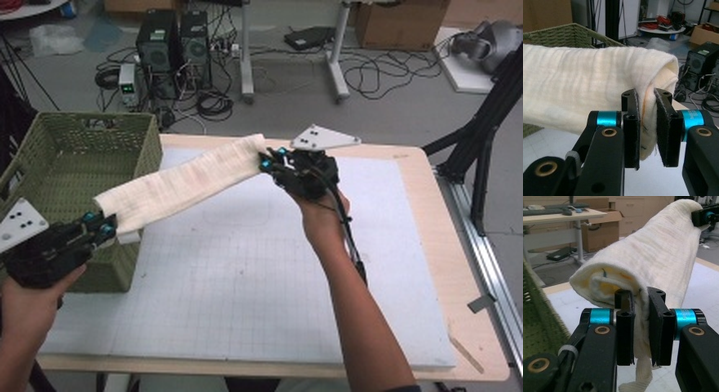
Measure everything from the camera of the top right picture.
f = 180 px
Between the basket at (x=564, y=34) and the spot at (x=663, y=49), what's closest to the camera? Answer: the basket at (x=564, y=34)
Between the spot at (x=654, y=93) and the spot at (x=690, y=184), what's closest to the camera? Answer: the spot at (x=690, y=184)
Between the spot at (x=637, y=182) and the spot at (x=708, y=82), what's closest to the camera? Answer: the spot at (x=637, y=182)
